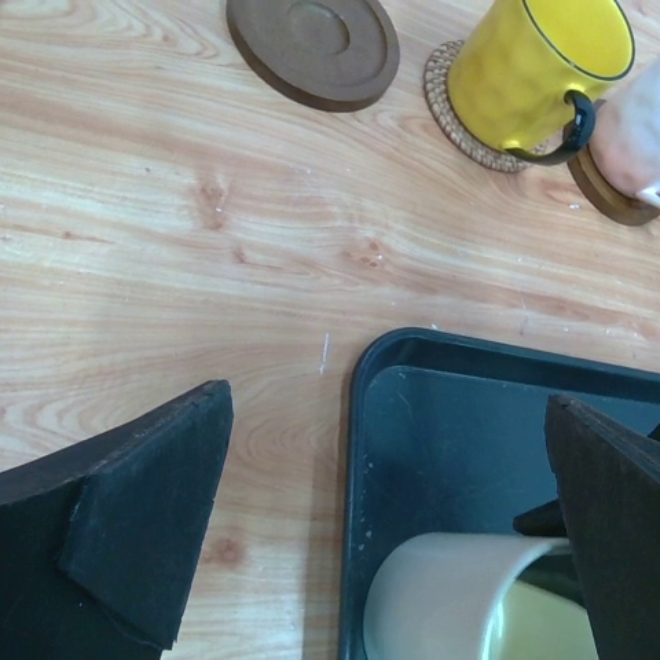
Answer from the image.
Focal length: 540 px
Is the black tray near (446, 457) less than 0.09 m away from the gripper tips or not? Yes or no?
Answer:
No.
To center the gripper on the bare woven tan coaster near (437, 68), go left or right?
Answer:
right
Please report the distance between the fingertips and the round cream ceramic mug near (450, 598). Measure in metres. Leave out the unit.
Answer:
0.086
What is the depth value of the bare woven tan coaster near (437, 68)? Measure in metres. Leave out the unit.
Answer:
0.372
